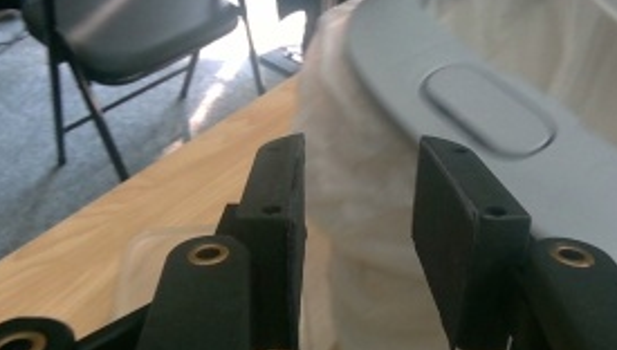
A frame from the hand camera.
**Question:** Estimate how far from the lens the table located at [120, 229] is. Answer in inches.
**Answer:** 16

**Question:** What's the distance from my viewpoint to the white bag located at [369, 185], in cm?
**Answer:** 16

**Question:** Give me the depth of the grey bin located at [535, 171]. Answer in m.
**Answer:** 0.12

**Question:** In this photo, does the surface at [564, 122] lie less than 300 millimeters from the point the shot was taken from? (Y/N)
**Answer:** Y.

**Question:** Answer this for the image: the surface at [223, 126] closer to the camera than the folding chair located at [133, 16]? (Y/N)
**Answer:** Y.

